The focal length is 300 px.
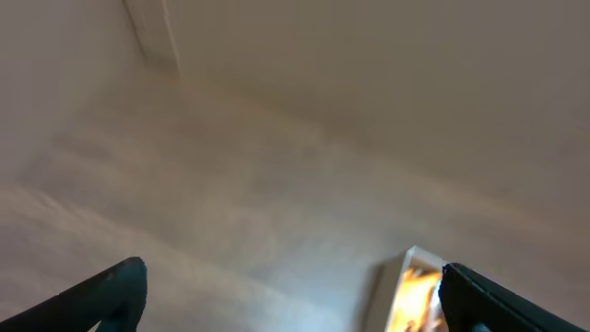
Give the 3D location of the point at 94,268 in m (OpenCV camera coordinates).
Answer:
(-0.340, 0.171, 0.500)

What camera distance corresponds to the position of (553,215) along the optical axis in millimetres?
684

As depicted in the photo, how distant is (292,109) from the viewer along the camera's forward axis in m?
0.69

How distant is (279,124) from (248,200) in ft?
0.70

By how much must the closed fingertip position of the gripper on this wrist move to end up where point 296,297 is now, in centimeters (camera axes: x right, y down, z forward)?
(0.1, 19.8, 43.6)

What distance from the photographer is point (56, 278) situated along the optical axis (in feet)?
1.59

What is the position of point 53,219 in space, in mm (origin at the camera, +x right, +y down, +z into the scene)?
(-433, 93, 530)

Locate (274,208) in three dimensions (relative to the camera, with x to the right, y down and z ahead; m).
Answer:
(-0.045, 0.085, 0.613)

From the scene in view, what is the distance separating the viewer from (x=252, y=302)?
515 mm

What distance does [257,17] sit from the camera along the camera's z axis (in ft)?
1.75

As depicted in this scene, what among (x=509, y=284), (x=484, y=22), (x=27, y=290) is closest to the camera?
(x=484, y=22)

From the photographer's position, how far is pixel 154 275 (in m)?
0.51

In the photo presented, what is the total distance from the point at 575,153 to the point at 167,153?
0.79 m

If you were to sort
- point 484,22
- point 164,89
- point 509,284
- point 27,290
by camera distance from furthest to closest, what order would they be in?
point 164,89 → point 509,284 → point 27,290 → point 484,22

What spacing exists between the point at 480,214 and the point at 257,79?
59.7 centimetres

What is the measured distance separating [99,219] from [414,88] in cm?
62.4

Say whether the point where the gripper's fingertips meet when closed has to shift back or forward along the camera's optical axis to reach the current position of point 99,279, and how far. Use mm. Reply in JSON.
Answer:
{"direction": "back", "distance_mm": 20}

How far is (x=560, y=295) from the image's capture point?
0.62 metres

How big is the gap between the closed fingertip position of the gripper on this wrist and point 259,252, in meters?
0.49

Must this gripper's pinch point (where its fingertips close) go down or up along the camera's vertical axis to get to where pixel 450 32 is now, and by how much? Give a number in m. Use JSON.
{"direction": "up", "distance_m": 0.237}

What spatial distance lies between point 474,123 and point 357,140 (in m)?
0.24

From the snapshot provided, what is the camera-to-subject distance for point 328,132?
71.2 centimetres

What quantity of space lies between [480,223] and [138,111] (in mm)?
823

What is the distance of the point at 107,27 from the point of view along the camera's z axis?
2.022 feet

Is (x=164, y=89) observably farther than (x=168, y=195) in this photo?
Yes

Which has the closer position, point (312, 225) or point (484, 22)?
point (484, 22)

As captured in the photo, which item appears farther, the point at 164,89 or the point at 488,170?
the point at 164,89
